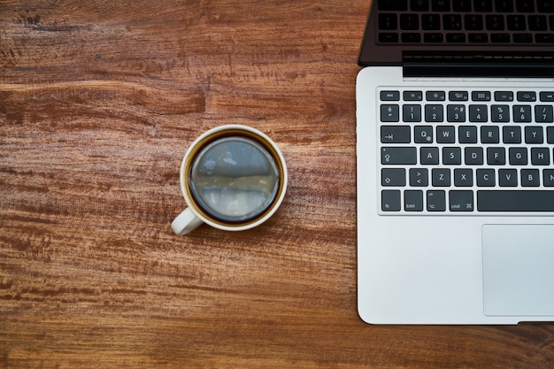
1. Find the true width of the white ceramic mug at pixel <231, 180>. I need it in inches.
I'd put it at 3.4 inches.
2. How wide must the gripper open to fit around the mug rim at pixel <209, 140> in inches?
Something like 3.4 inches.
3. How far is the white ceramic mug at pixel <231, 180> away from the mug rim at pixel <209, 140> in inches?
About 1.5 inches.
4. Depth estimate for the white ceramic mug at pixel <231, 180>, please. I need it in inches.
It's 27.2 inches away.
